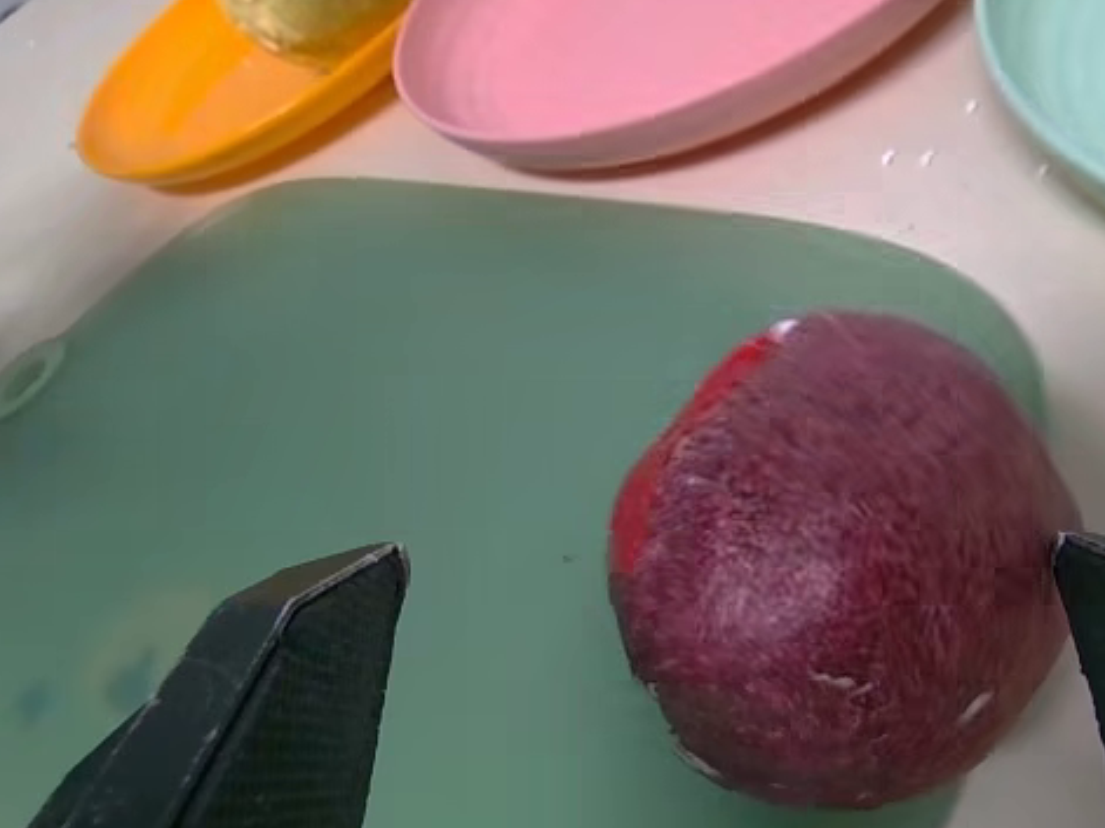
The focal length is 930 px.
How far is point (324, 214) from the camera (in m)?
0.292
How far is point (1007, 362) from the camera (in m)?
0.160
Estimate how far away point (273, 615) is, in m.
0.072
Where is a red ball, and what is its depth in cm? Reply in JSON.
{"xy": [845, 564], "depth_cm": 9.4}
